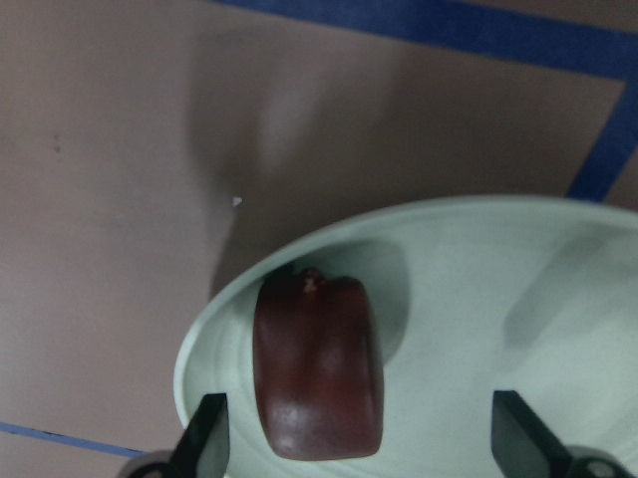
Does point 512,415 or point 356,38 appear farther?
point 512,415

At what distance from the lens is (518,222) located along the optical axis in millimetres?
121

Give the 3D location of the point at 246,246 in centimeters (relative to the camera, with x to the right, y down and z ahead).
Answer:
(-2.4, 0.3, 14.6)

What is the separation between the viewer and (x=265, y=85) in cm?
11.4

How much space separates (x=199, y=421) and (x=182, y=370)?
0.02 meters

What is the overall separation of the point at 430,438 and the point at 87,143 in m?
0.17

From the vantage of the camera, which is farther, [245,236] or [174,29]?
[245,236]

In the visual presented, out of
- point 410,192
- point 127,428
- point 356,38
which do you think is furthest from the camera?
point 127,428

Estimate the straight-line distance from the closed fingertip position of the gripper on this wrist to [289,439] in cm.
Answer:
3.8

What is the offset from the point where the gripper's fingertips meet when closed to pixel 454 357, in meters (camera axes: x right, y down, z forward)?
(0.034, -0.017, 0.002)

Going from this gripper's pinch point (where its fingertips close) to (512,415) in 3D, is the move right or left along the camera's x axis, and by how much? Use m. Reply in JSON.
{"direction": "right", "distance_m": 0.042}

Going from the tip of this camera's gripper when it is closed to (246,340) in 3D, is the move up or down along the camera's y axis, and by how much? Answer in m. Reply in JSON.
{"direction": "up", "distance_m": 0.022}

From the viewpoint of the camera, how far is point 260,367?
0.406ft

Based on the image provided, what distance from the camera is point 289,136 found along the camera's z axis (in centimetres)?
12.2

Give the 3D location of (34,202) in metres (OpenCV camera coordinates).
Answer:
(-0.092, -0.011, 0.146)

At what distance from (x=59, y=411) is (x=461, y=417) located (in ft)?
0.62

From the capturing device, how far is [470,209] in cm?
9.8

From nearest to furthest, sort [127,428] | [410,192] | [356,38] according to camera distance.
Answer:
1. [356,38]
2. [410,192]
3. [127,428]

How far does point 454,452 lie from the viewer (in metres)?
0.20

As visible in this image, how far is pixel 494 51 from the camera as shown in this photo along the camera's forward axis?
10.4cm

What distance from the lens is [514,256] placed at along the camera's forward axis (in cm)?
13.3

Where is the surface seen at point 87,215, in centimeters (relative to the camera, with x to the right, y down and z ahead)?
(-7.5, -0.7, 14.7)

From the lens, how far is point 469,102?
0.11 m

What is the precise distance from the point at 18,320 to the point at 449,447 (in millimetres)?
186

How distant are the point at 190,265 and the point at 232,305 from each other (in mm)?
26

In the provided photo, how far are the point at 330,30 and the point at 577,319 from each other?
115mm
